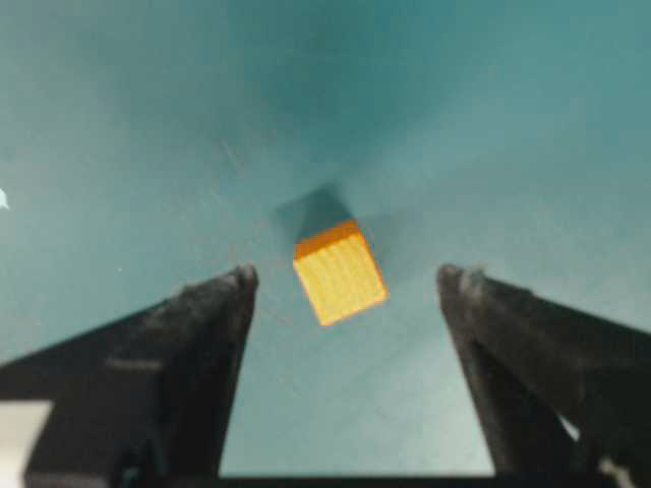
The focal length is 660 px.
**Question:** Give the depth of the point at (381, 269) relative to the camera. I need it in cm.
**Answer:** Maybe 24.9 centimeters.

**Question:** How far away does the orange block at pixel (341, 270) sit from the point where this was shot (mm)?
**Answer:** Its depth is about 225 millimeters.

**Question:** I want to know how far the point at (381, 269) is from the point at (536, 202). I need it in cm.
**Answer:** I'd say 6.2 centimeters.

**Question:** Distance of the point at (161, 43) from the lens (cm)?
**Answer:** 23.1 centimeters from the camera.

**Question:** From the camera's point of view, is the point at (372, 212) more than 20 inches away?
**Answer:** no

